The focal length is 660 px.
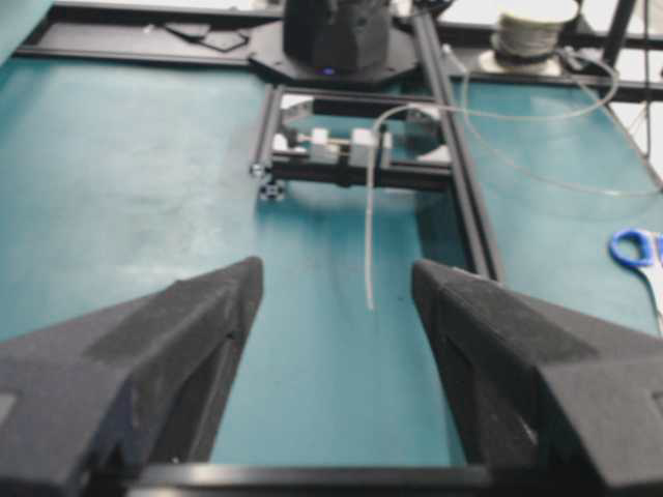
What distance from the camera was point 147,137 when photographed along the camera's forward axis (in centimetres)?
63.3

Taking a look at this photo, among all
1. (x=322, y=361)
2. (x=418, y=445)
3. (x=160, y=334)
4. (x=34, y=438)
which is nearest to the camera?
(x=34, y=438)

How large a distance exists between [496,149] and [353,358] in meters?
0.32

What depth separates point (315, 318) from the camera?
0.45m

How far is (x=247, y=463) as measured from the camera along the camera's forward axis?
35.8 cm

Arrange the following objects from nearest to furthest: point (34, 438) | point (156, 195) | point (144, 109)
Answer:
point (34, 438)
point (156, 195)
point (144, 109)

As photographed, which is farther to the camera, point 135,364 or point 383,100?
point 383,100

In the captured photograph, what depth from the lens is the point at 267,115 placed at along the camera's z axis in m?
0.61

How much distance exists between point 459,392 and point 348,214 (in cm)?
41.8

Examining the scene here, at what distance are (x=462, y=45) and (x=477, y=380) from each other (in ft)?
2.67

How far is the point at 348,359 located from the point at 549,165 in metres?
0.33

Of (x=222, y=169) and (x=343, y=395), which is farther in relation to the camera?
(x=222, y=169)

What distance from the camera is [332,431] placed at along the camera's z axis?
37.8cm

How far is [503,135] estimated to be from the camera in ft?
2.22

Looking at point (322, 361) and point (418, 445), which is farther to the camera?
point (322, 361)

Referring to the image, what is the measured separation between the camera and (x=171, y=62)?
0.77 metres

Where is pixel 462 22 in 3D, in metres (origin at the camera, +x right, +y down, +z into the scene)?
(0.192, -0.300, 0.890)

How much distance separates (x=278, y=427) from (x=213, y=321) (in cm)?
27.2

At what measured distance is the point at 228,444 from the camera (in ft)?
1.20

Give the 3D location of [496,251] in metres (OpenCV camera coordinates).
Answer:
(0.126, 0.005, 0.470)

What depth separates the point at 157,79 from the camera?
740 mm

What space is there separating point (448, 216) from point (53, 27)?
0.60 m

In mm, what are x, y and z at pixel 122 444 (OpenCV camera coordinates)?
(-26, 27, 87)
